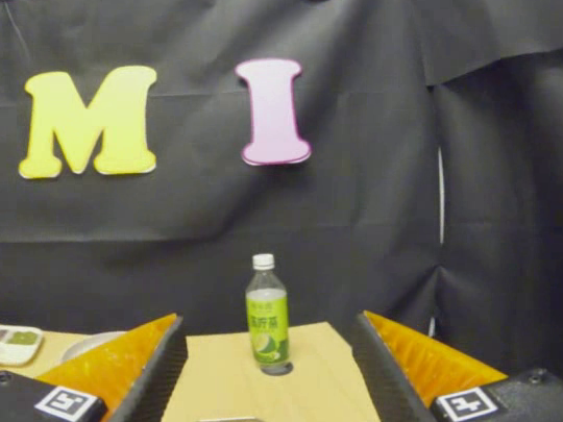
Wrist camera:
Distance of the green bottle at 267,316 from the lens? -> Approximately 47.2 cm
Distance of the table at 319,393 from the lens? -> Approximately 42.3 cm
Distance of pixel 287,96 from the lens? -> Approximately 77.0 cm
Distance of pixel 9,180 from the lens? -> Approximately 59.6 cm
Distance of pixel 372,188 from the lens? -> Approximately 82.5 cm
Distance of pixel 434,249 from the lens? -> Approximately 86.6 cm
